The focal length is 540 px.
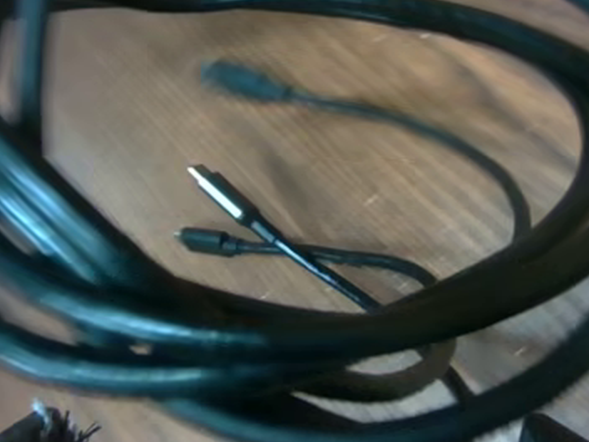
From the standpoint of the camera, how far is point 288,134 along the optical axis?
8.84 inches

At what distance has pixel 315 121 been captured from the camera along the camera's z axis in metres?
0.219

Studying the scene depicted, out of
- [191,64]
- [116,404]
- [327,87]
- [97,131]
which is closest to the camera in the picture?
[327,87]

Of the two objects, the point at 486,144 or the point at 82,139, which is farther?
the point at 82,139

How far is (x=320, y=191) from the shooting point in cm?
21.0

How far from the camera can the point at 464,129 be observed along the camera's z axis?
7.27 inches

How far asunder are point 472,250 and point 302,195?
71 millimetres

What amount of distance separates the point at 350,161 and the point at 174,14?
0.462ft

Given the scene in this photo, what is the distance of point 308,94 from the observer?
22.4cm

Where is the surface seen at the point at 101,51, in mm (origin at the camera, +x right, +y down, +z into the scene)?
(-109, -96, 311)

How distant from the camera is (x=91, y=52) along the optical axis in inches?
12.42

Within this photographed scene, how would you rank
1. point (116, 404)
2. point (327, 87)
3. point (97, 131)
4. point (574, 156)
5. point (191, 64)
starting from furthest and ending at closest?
point (97, 131) → point (191, 64) → point (116, 404) → point (327, 87) → point (574, 156)

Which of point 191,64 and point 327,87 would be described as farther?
point 191,64

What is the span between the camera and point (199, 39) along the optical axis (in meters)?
0.268

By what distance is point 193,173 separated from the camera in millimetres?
249

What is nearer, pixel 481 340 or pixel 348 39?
pixel 481 340

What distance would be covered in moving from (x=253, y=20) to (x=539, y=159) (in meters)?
0.145

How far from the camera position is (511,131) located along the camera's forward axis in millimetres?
176

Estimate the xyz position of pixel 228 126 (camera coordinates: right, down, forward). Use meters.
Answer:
(-0.029, -0.042, 0.244)

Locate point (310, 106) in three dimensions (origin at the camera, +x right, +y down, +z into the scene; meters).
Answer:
(0.007, -0.046, 0.222)

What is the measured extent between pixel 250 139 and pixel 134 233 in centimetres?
7.4

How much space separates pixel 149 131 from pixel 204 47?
0.049 meters

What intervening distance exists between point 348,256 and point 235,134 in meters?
0.081
